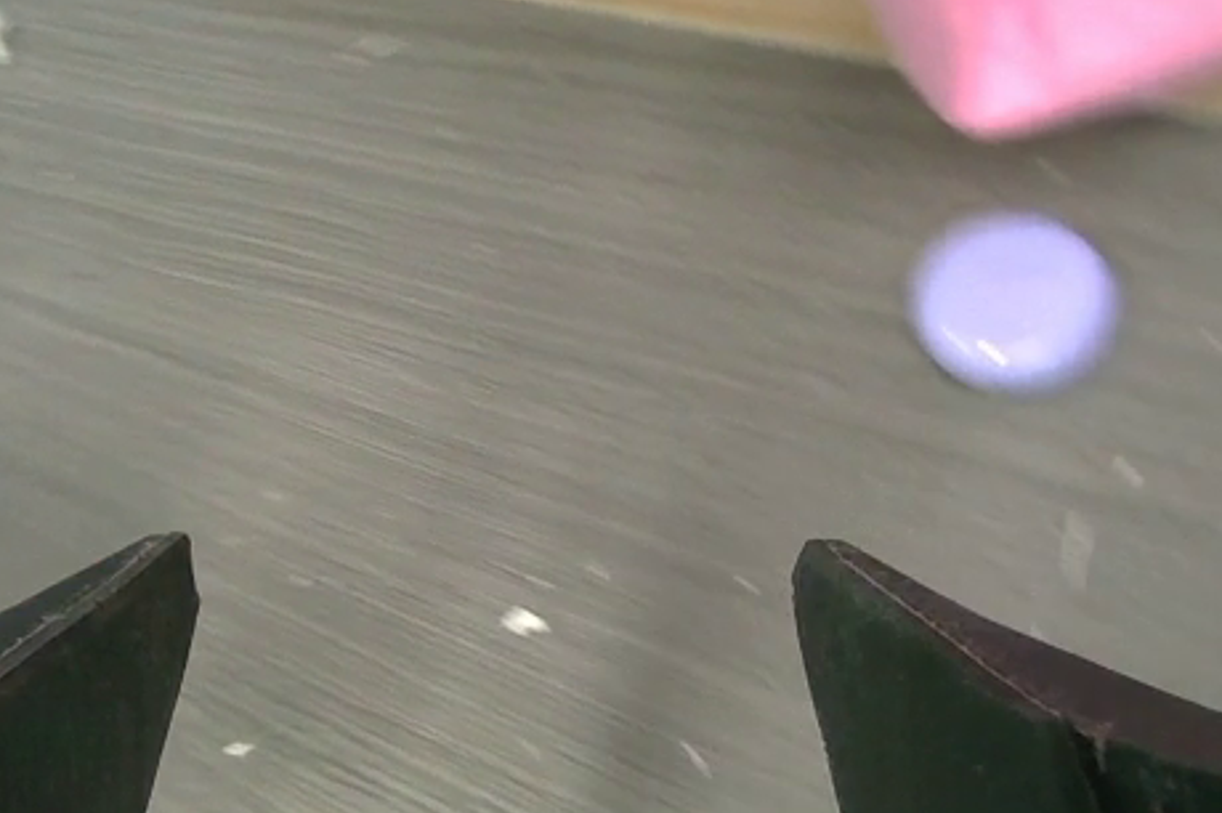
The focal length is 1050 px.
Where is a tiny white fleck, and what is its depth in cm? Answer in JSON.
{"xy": [516, 617], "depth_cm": 32.0}
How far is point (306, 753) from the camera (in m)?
0.332
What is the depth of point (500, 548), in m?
0.329
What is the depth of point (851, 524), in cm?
29.1
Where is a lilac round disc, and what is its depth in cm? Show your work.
Location: (1013, 293)
Endpoints: (1014, 216), (1014, 391)
Size in the image = 391 - 216 = 175 px
Physical size ≈ 4.8 cm
Depth = focal length × physical size / size in the image = 1050 × 4.8 / 175 = 28.8 cm
